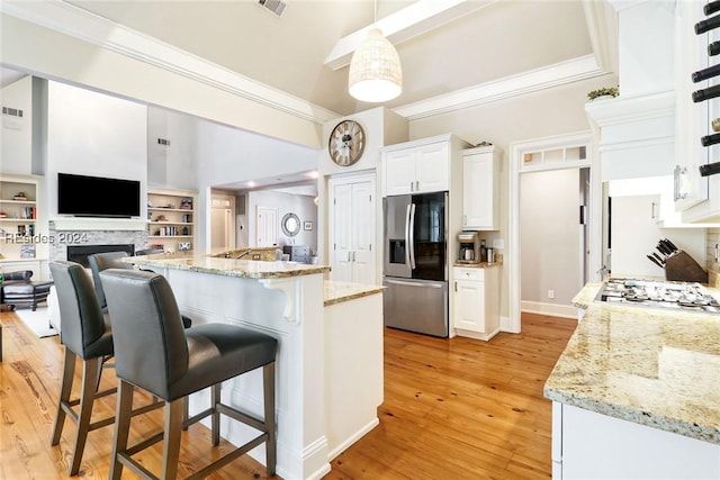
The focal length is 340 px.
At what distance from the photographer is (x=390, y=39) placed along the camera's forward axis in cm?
400

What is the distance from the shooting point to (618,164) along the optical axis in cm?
133

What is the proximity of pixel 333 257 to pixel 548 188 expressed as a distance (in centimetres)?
345

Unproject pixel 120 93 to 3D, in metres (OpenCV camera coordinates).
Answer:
(-2.17, -1.33, 3.11)

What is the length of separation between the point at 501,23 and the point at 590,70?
1080 mm

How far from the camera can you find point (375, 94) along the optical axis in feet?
9.77

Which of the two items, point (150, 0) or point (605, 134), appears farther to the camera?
point (150, 0)

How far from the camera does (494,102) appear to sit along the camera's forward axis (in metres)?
4.34

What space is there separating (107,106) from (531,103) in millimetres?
8074

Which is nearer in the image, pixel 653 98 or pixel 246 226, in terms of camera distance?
pixel 653 98

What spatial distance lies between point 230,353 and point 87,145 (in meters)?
7.75

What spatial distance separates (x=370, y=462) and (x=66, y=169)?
25.9 feet

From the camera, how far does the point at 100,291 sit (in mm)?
2393

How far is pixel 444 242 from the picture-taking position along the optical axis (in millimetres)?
4020

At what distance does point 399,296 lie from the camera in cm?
432

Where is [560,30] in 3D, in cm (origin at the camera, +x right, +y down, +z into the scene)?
(209, -218, 356)

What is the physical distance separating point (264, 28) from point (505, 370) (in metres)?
4.24

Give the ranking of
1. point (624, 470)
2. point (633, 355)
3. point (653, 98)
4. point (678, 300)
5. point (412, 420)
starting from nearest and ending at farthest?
point (624, 470)
point (633, 355)
point (653, 98)
point (678, 300)
point (412, 420)

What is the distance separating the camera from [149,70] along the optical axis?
3275mm

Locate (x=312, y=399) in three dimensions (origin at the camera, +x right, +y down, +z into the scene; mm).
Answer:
(-233, 778, 1668)

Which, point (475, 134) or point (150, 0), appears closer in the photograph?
point (150, 0)

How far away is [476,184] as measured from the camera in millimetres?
4168

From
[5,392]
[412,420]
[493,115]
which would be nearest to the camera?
[412,420]
